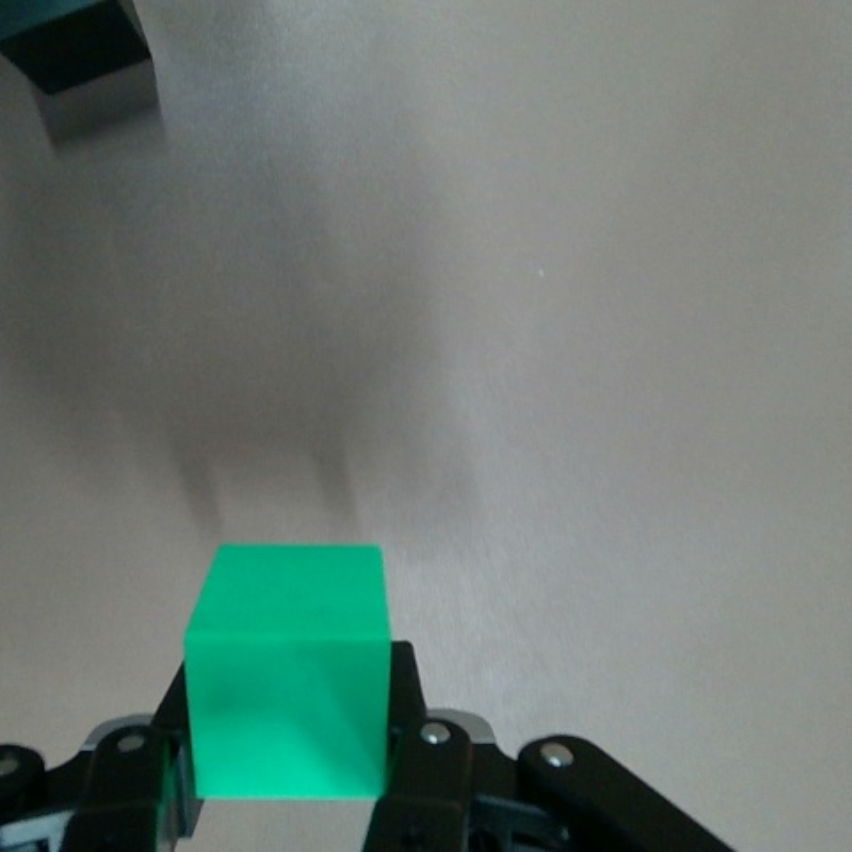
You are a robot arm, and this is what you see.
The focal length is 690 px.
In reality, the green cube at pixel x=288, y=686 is 3 cm wide.
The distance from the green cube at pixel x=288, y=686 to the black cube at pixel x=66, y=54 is 18 cm.
